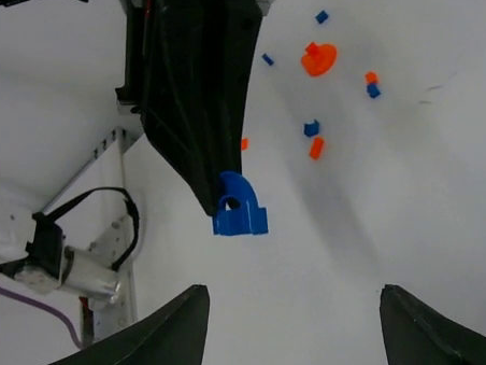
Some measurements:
**Question:** What's the approach-axis offset to the tiny blue lego @ [246, 219] from the fingertips? Answer in a sentence.
**Answer:** Along the tool axis, the tiny blue lego @ [246, 219] sits beyond the tool tip by 92 millimeters.

**Question:** Measure the sideways offset of the tiny blue lego @ [246, 219] from the jaws. Answer in a sentence.
**Answer:** Compared with the fingertips, the tiny blue lego @ [246, 219] sits off to the side by 29 millimeters to the left.

